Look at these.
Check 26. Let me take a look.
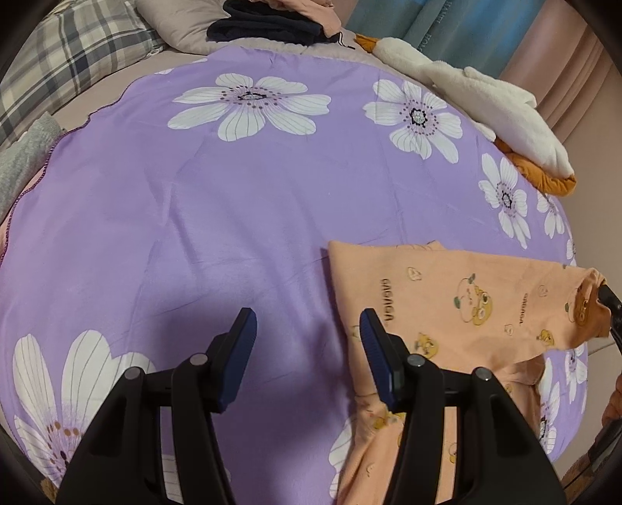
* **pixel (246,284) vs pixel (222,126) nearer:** Pixel (246,284).
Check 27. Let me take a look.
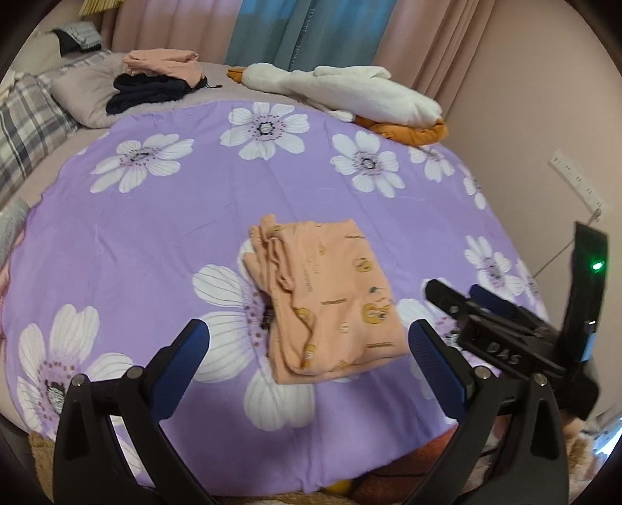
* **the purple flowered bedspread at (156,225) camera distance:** 30 cm.
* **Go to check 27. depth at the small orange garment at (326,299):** 27 cm.
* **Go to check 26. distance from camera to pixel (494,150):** 42 cm.
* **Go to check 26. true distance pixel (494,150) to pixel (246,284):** 63 cm.
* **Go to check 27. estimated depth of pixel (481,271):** 47 cm.
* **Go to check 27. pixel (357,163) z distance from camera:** 60 cm.
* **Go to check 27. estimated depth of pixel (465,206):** 69 cm.
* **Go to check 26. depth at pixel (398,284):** 19 cm.
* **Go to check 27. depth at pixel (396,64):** 102 cm.
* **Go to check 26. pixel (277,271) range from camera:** 18 cm.
